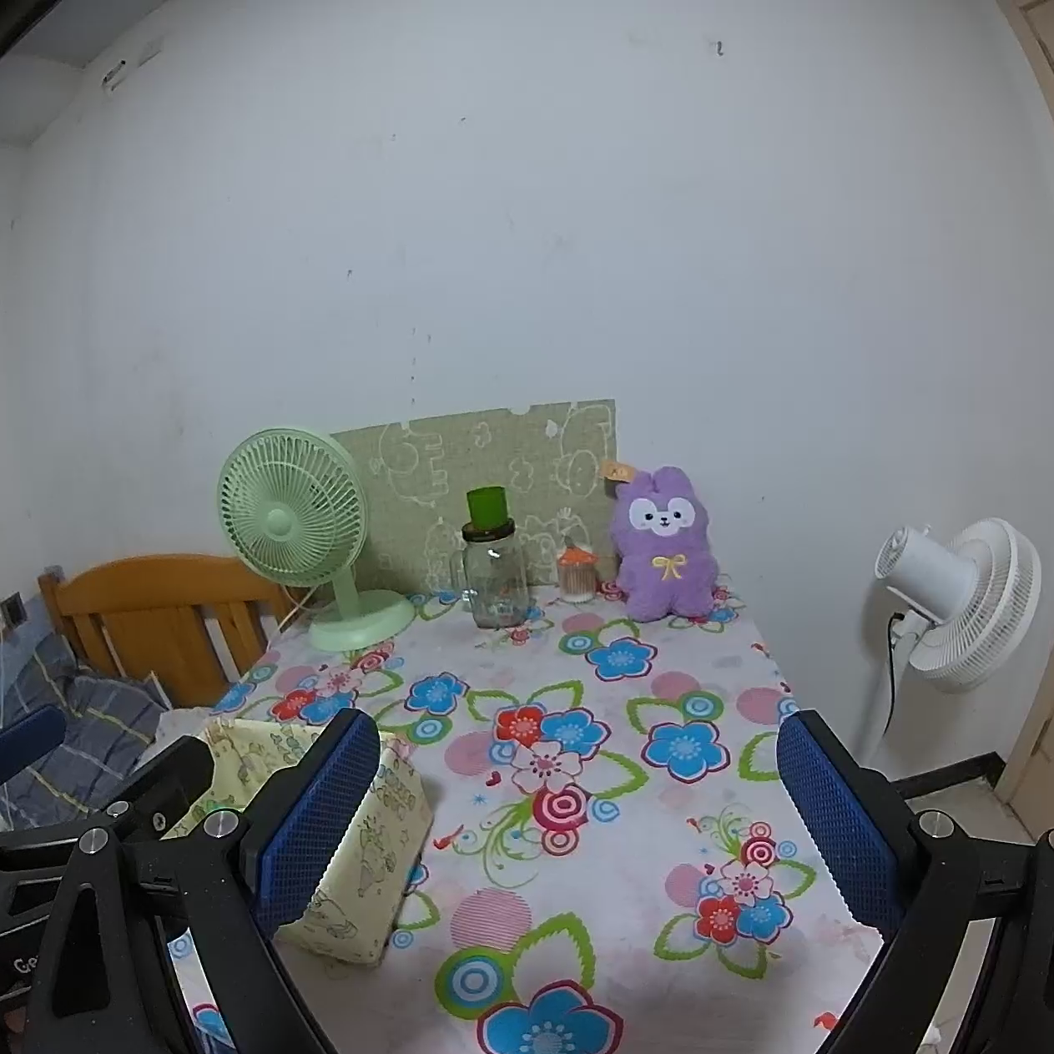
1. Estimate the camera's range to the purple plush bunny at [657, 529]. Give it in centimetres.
68.1 centimetres.
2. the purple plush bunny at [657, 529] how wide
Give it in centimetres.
12.4 centimetres.
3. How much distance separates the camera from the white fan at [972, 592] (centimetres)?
59.8 centimetres.
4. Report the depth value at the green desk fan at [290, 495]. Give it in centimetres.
54.4 centimetres.
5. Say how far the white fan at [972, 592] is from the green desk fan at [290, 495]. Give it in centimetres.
94.0 centimetres.
